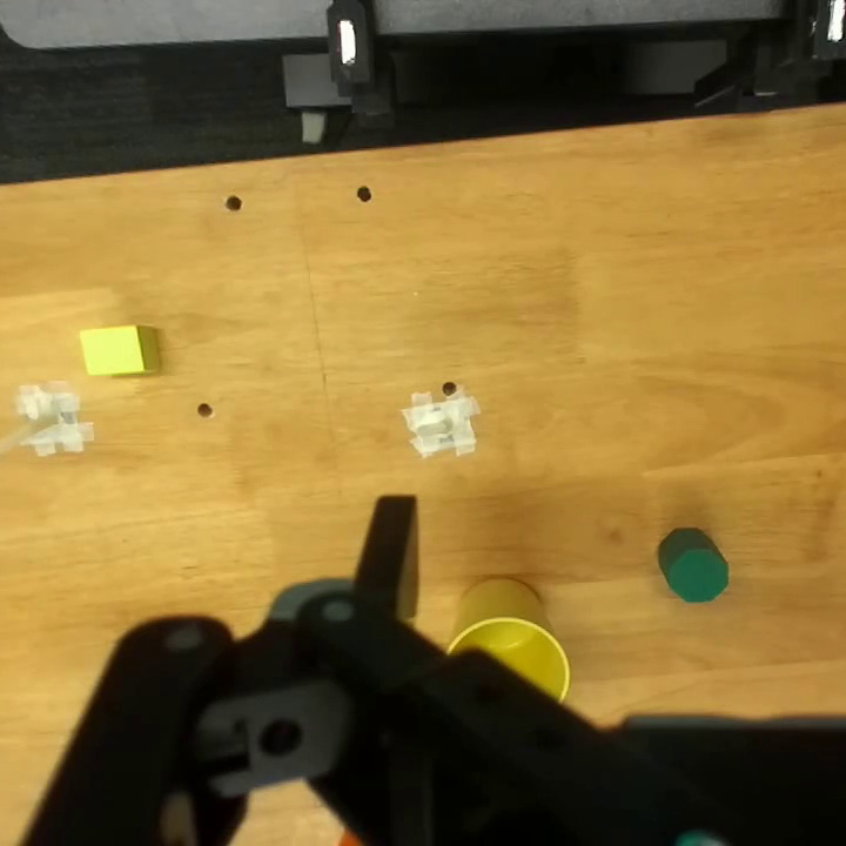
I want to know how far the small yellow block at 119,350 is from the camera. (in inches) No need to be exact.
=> The range from the camera to the small yellow block at 119,350 is 20 in.
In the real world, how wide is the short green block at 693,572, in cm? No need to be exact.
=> The true width of the short green block at 693,572 is 4 cm.
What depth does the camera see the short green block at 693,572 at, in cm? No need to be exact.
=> In camera coordinates, the short green block at 693,572 has a depth of 55 cm.
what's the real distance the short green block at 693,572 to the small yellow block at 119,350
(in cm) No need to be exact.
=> The vector from the short green block at 693,572 to the small yellow block at 119,350 has a length of 38 cm.
